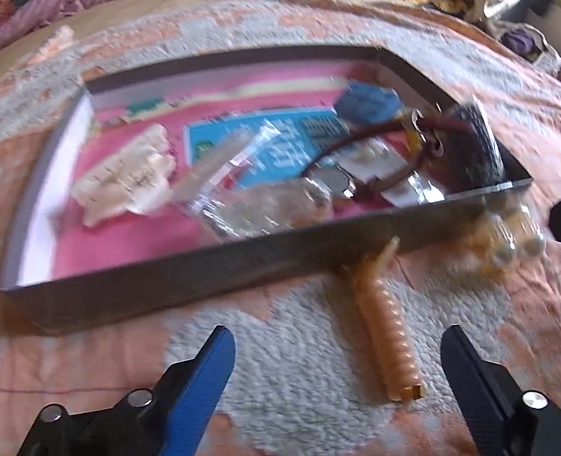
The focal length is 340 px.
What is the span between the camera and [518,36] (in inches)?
41.53

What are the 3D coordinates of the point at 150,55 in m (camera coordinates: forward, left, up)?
(0.389, 0.184, 0.232)

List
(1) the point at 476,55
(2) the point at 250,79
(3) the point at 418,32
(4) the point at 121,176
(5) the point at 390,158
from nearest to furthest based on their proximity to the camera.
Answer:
1. (4) the point at 121,176
2. (5) the point at 390,158
3. (2) the point at 250,79
4. (1) the point at 476,55
5. (3) the point at 418,32

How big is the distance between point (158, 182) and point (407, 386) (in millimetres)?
172

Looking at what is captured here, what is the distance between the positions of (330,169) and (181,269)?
110 millimetres

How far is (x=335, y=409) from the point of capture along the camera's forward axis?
0.124 m

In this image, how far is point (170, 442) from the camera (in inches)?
2.42

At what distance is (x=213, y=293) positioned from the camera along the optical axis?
0.512 ft

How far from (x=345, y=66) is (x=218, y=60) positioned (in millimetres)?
127

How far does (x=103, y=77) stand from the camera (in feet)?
0.853

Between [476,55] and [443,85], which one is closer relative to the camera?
[443,85]

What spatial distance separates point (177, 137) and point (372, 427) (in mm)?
225

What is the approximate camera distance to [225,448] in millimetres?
114

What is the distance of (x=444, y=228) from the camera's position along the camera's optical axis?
0.557ft

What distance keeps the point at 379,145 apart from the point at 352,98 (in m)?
0.043

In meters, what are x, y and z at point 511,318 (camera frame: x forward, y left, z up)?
(0.149, -0.127, -0.050)

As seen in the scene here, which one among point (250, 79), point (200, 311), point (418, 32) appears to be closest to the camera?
point (200, 311)

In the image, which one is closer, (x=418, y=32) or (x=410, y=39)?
(x=410, y=39)

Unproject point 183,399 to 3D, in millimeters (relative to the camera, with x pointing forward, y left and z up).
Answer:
(74, 26, -42)

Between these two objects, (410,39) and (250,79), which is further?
(410,39)

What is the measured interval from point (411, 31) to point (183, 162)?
1.748 feet

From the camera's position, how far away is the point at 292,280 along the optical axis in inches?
6.58

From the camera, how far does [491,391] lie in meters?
0.064
